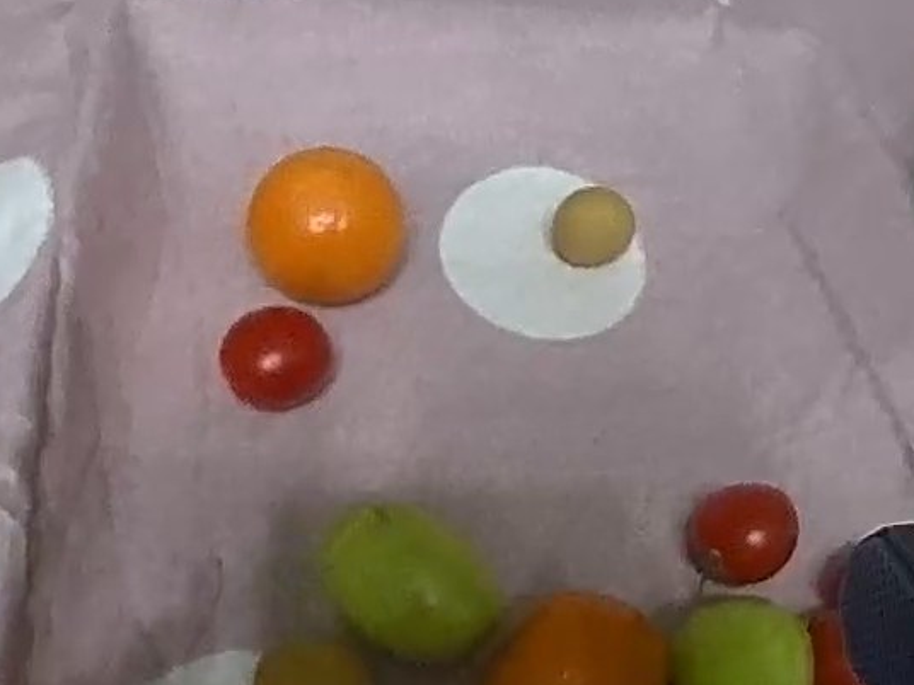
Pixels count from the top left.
Hit the tomato at (278,358) sideways toward the nearest side edge of the frame. Which way is that, right or left?
Answer:
left
If the camera rolled a half turn around its lens axis, which side of the image would the tomato at (278,358) be on, right or left?
Answer:
right
